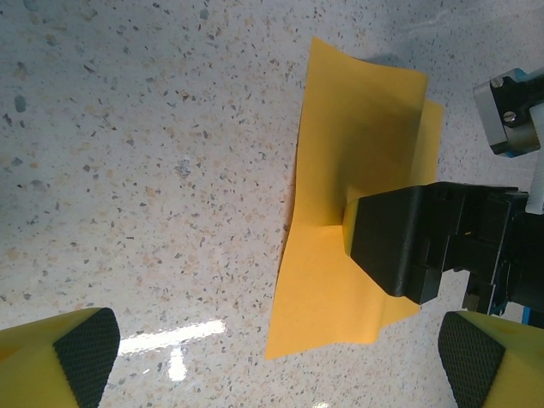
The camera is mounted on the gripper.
Let me check the distance from the surface at [539, 268] to the surface at [72, 122].
~21.2 centimeters
From the camera's point of view, is the surface at [335, 369] or the surface at [539, 268] farther away?
the surface at [335, 369]
Which is the more faraway one, the surface at [504, 161] or the surface at [31, 61]?
the surface at [504, 161]
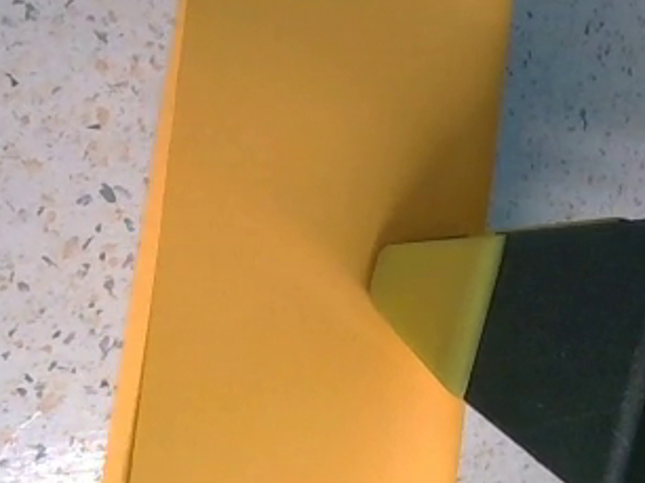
Let me check the distance from the surface at [256, 431] to the surface at [462, 188].
~8.0 centimeters
